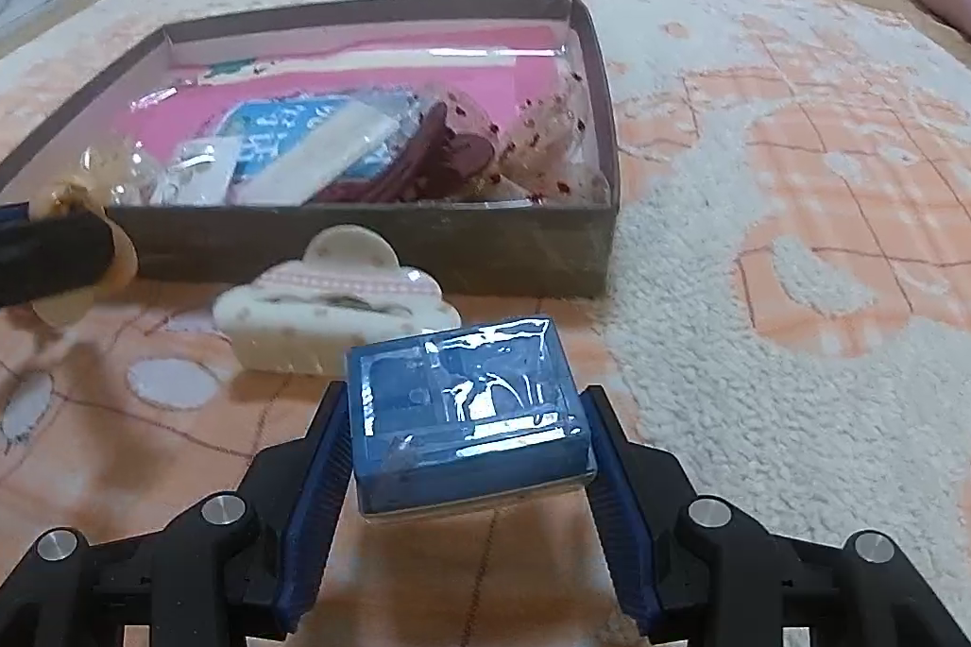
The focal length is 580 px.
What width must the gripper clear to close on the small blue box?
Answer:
0.040 m
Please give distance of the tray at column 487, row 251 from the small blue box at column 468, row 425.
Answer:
0.097 m
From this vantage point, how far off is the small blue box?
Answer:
0.095 m
